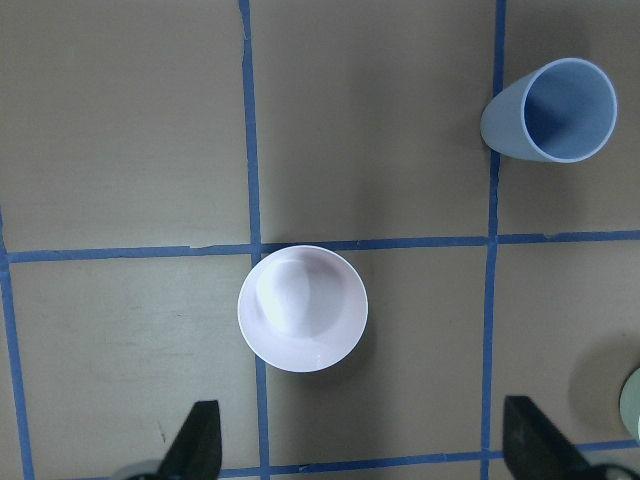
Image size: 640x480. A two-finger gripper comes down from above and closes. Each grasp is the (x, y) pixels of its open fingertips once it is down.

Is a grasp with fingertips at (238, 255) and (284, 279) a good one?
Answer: Yes

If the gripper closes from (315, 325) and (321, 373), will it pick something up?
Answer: Yes

